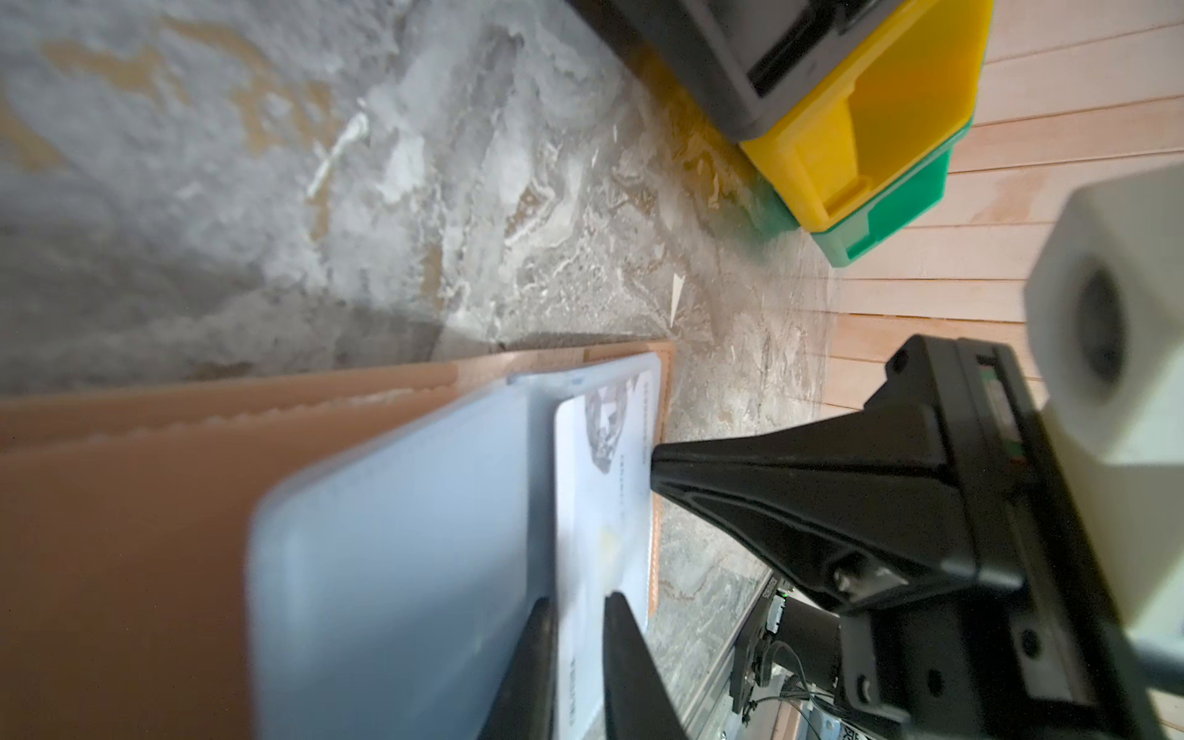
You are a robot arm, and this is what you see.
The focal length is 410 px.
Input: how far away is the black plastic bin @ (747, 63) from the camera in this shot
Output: 3.5 inches.
